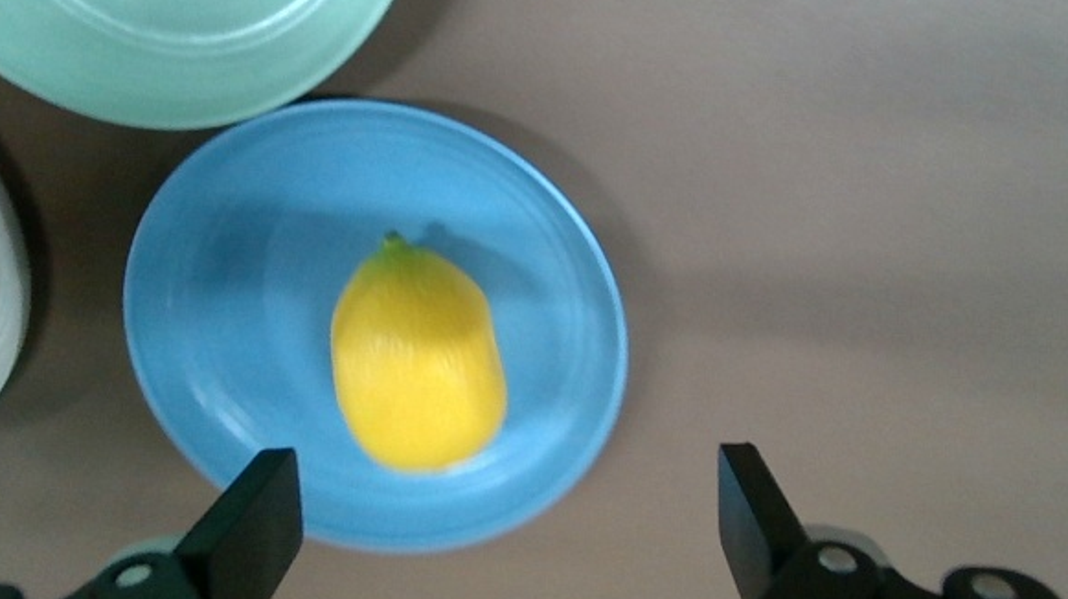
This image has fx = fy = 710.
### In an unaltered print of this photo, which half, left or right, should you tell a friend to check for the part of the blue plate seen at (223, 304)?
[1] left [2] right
1

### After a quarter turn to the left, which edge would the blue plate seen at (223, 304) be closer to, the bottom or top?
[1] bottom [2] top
1

